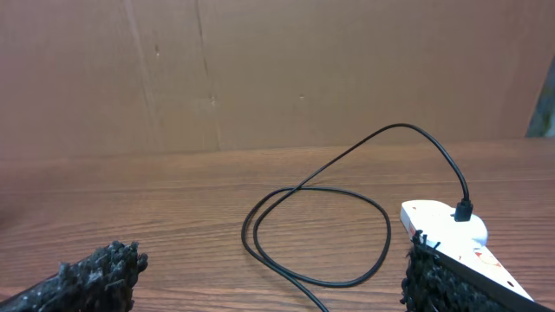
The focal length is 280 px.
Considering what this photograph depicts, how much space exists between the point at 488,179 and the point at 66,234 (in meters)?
0.673

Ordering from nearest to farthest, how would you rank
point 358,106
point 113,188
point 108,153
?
point 113,188 → point 358,106 → point 108,153

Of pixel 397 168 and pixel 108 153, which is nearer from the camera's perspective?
pixel 397 168

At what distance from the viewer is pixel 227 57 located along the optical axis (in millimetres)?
573

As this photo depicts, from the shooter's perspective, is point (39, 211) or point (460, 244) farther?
point (39, 211)

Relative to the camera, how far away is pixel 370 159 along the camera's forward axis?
0.563 meters

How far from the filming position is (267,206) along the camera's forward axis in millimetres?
443

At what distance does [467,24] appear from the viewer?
519 millimetres

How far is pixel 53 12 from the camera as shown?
0.557m

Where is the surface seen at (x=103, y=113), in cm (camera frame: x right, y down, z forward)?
(-39.3, -9.3, 64.1)

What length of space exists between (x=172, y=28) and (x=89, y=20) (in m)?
0.168

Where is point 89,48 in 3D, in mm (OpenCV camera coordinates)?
(-386, -222, 581)

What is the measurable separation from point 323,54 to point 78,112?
56.6 cm

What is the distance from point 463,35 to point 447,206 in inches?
14.81

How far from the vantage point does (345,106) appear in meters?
0.598

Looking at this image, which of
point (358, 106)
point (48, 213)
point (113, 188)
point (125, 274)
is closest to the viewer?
point (125, 274)

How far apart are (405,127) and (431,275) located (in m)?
0.585

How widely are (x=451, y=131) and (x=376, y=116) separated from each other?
6.57 inches

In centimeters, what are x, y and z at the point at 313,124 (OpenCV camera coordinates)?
(8.4, -6.7, 61.9)

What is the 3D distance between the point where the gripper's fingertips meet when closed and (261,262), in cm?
26.0

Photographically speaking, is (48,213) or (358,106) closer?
(48,213)

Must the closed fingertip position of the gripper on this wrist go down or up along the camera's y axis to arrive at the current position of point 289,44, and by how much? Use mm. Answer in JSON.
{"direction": "up", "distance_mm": 252}

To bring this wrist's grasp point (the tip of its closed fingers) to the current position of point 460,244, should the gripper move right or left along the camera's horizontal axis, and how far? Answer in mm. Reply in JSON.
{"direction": "right", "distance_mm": 184}

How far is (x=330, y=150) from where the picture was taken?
615mm

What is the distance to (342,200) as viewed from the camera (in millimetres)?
444

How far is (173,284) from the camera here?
12.59 inches

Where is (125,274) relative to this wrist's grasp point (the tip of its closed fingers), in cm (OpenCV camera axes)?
(-4.6, 0.2, -0.8)
